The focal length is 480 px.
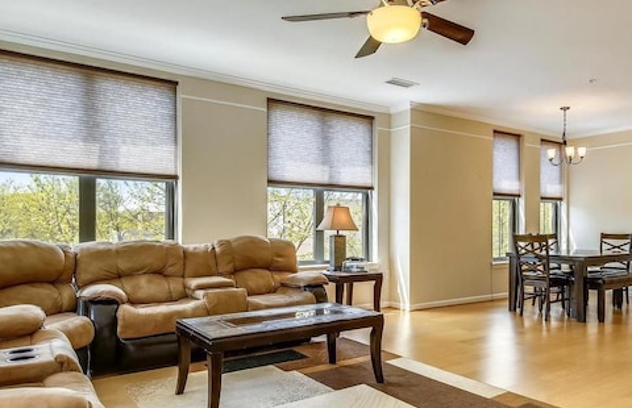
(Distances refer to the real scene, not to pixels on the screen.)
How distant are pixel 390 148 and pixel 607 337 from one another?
348 centimetres

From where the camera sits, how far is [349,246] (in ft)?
20.9

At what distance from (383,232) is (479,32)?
10.6ft

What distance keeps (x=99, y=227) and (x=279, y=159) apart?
6.76 ft

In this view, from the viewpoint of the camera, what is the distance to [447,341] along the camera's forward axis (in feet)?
15.2

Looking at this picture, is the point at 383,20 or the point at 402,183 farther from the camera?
the point at 402,183

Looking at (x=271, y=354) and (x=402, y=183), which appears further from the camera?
(x=402, y=183)

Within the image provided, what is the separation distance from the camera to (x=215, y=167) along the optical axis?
5226 mm

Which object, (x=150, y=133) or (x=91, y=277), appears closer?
(x=91, y=277)

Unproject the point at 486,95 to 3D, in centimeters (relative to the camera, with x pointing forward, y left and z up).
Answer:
(586, -216, 137)

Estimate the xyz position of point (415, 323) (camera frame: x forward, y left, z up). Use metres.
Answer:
(5.49, -1.16, -1.39)

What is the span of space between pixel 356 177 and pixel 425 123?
1.24 meters

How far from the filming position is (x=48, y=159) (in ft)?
14.4

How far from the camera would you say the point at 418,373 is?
3629 mm

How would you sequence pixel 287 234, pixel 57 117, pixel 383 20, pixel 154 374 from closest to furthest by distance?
pixel 383 20 → pixel 154 374 → pixel 57 117 → pixel 287 234

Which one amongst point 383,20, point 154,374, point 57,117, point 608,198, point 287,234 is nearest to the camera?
point 383,20

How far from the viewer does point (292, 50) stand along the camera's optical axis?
446 cm

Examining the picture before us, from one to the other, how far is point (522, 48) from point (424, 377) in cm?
301

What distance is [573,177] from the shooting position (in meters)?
8.25

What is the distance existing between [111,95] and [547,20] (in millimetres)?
3958

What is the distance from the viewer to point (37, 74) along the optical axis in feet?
14.3

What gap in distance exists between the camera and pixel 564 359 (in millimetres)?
3912

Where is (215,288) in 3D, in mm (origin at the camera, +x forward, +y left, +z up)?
(4360, 900, -765)
